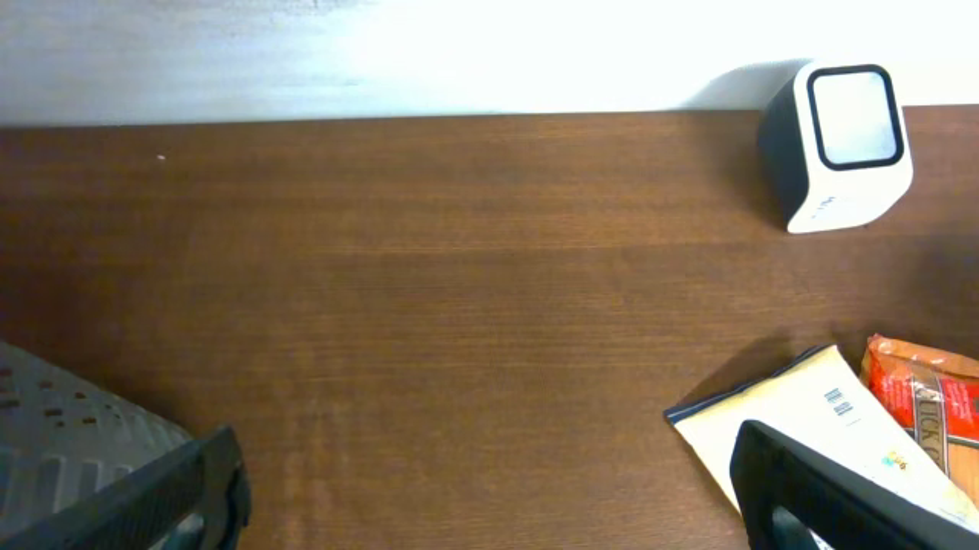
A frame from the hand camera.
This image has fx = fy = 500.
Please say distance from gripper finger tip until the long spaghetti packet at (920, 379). Around 0.416 metres to the long spaghetti packet at (920, 379).
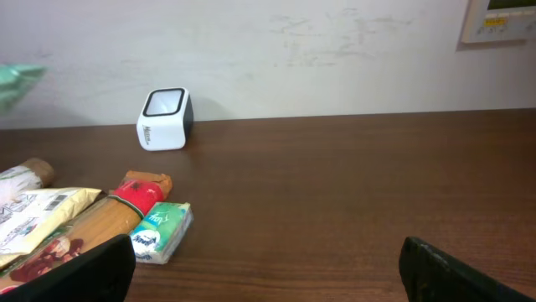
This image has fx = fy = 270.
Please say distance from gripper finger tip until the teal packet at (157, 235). Around 0.245 metres to the teal packet at (157, 235).
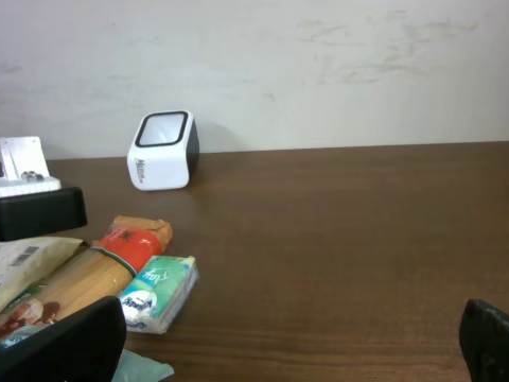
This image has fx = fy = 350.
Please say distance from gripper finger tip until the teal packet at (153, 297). Around 0.244 metres to the teal packet at (153, 297).
